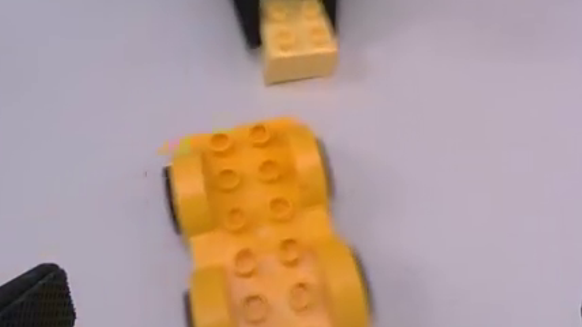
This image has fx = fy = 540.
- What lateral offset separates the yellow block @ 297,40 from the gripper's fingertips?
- 1.3 centimeters to the left
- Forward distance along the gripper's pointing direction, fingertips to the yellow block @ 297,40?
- about 16.0 centimeters
